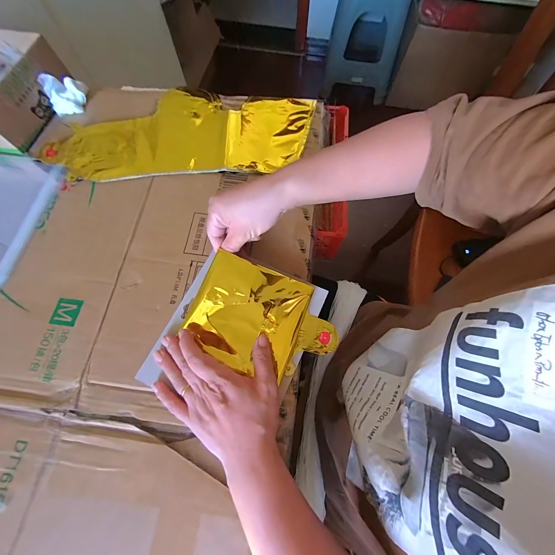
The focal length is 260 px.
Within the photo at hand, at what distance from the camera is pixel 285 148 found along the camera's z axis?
418mm

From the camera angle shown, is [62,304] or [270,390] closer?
[270,390]

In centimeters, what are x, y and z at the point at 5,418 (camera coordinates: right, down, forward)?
(-30.5, 15.7, 28.9)

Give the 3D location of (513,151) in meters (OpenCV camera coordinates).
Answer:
(0.192, -0.103, 0.211)

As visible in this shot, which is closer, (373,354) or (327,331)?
(327,331)

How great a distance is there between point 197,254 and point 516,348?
1.089 ft

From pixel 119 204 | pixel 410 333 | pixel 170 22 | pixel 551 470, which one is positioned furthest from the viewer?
pixel 170 22

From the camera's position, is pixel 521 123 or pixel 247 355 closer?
pixel 521 123

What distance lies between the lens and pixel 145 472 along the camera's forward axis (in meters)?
0.270

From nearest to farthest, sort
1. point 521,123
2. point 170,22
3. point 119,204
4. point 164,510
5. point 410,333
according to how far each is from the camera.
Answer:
point 521,123 → point 164,510 → point 410,333 → point 119,204 → point 170,22

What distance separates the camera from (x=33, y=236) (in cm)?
36.3

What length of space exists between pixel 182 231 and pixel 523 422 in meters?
0.386

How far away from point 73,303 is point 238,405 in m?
0.252

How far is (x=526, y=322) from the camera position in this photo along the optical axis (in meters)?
0.171

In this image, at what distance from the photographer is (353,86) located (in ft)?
5.184

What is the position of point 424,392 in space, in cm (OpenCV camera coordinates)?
(12.7, 9.8, 22.2)

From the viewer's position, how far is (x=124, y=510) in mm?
258

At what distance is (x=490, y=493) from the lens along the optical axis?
15.5 cm

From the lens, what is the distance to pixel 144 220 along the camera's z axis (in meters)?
0.371

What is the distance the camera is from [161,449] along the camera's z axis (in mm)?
277

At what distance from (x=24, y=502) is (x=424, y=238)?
0.838 metres

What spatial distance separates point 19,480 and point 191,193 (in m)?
0.381

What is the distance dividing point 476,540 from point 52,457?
14.77 inches
